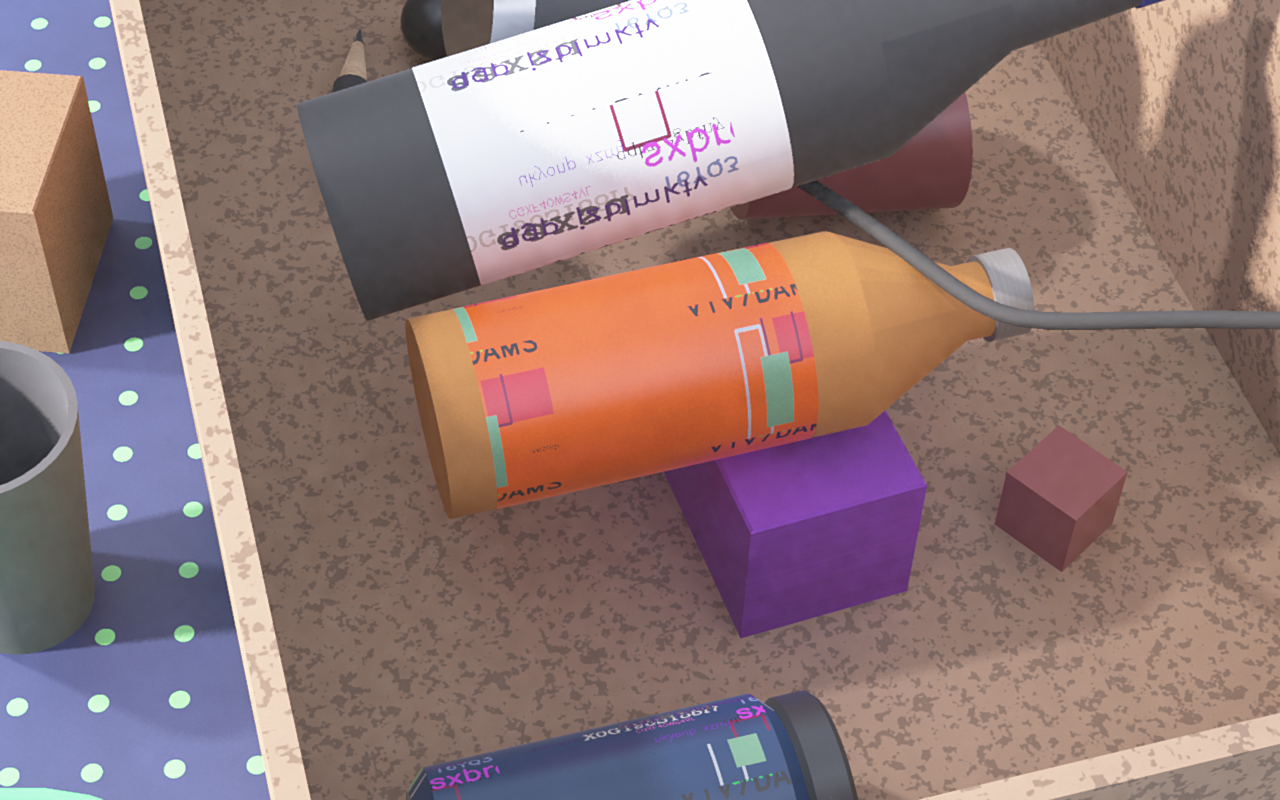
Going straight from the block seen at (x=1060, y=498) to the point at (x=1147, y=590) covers 4.9 cm.
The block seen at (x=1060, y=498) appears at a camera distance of 81.2 cm.
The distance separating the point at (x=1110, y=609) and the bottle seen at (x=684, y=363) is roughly 19.8 cm.
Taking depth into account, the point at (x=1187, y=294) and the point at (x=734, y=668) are 25.9 cm apart.
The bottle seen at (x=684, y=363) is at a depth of 72.9 cm.
